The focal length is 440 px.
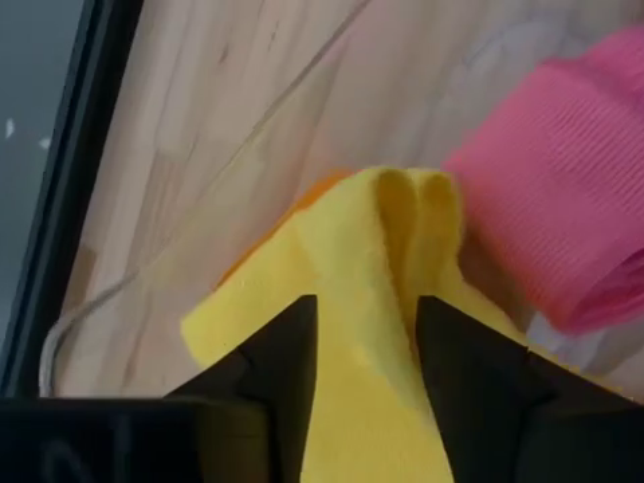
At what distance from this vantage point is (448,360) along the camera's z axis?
0.086m

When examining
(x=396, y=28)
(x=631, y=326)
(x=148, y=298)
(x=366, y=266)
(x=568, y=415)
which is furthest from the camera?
(x=148, y=298)

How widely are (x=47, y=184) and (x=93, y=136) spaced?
0.129 ft

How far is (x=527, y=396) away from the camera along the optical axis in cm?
5.9

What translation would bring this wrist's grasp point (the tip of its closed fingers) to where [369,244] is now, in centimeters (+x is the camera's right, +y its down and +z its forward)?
(0.0, -1.9, 1.5)

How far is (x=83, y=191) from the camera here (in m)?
0.271

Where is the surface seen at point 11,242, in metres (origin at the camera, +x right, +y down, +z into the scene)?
(-1.081, 0.003, 1.534)

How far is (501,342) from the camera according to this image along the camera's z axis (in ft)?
0.253

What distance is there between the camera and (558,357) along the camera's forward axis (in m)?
0.185

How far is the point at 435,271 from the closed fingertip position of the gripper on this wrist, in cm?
3.7

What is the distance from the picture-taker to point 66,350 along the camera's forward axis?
0.950ft

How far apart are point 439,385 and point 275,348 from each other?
0.038 m

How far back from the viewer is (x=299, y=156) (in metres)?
0.225

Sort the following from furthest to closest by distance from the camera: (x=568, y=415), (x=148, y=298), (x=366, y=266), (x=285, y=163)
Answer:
(x=148, y=298) → (x=285, y=163) → (x=366, y=266) → (x=568, y=415)

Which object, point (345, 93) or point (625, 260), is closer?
point (625, 260)

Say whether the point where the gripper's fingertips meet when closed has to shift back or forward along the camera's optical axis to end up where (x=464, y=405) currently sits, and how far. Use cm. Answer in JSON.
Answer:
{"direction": "back", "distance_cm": 3.0}

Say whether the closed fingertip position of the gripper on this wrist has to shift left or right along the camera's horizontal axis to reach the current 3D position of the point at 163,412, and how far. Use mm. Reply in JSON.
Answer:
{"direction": "left", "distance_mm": 26}

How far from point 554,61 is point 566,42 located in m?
0.042

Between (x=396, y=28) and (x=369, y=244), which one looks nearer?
(x=369, y=244)

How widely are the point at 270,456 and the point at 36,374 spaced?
0.298 meters

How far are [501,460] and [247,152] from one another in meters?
0.200

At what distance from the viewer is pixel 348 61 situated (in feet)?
0.700

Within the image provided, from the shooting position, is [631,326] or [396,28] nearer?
[631,326]

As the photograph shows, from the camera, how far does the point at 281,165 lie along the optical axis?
0.753 feet

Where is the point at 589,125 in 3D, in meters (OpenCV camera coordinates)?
(0.085, -0.037, 0.134)

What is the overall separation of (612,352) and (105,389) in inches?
11.26

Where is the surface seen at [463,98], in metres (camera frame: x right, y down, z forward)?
(0.064, -0.065, 0.195)
